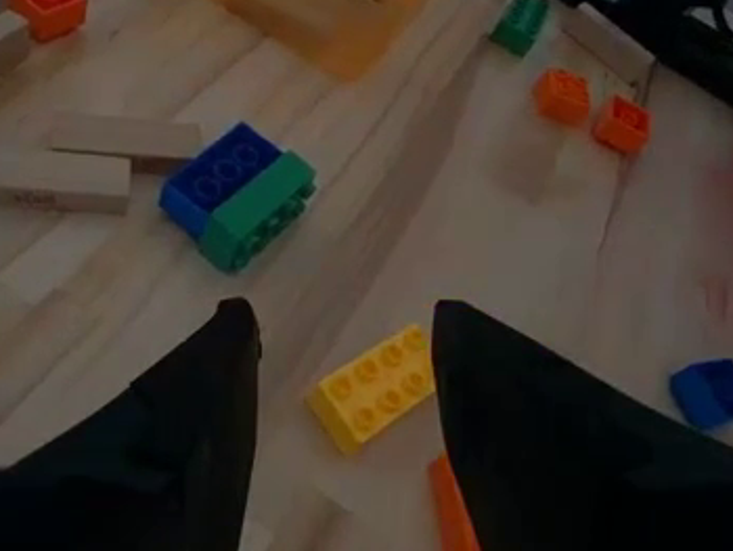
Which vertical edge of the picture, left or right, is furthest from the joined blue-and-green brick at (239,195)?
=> Right.
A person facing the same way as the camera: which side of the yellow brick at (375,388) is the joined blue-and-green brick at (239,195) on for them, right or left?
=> Left.
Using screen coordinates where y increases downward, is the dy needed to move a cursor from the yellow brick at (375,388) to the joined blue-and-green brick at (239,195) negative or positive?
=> Negative.
